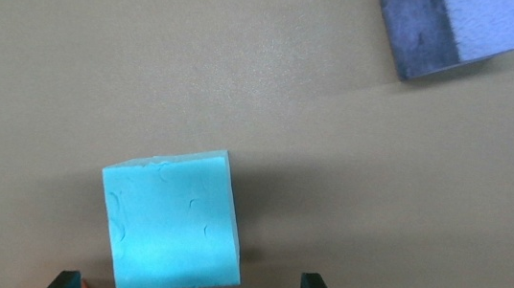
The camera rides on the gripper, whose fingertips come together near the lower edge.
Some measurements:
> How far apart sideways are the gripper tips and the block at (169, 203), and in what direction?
Left: 0.010m
